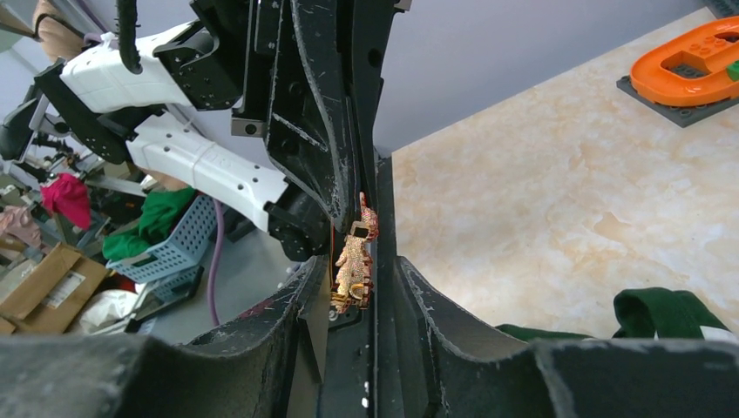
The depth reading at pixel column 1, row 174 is 2595mm.
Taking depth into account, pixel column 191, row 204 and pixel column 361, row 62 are 733mm apart.
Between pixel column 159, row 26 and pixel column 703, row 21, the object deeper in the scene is pixel column 159, row 26.
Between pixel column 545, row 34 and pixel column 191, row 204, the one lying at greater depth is pixel column 191, row 204.
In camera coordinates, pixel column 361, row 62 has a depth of 170mm.
